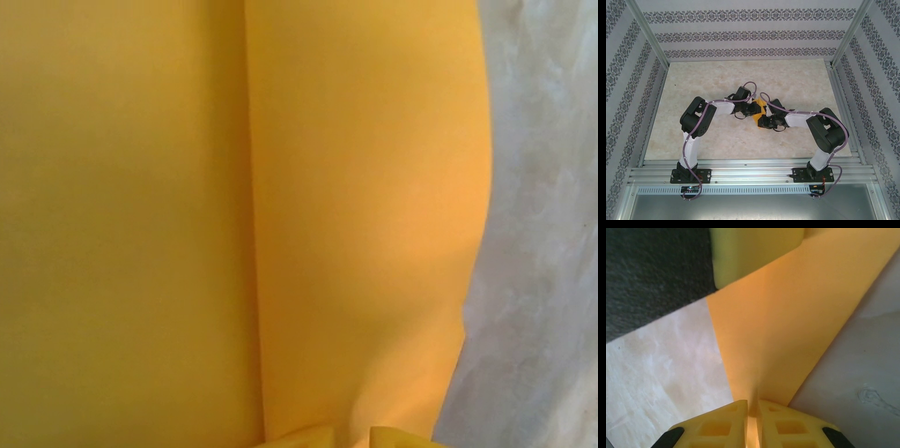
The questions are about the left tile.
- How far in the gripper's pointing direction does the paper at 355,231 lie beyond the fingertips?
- 2 centimetres forward.
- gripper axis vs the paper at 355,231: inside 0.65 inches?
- no
